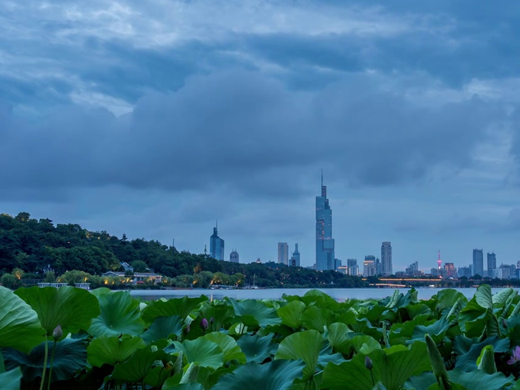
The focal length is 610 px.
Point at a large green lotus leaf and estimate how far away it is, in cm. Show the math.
Pixel: (383, 371)
Opposite edges: (323, 387), (427, 355)
Span in the image = √((427 - 323)² + (387 - 355)²) = 109 px
Actual span ≈ 48.0 cm
Depth = focal length · actual span / span in the image = 610 · 48.0 / 109 = 268.6 cm
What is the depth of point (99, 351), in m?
2.902
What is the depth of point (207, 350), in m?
2.915
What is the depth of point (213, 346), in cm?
291.2
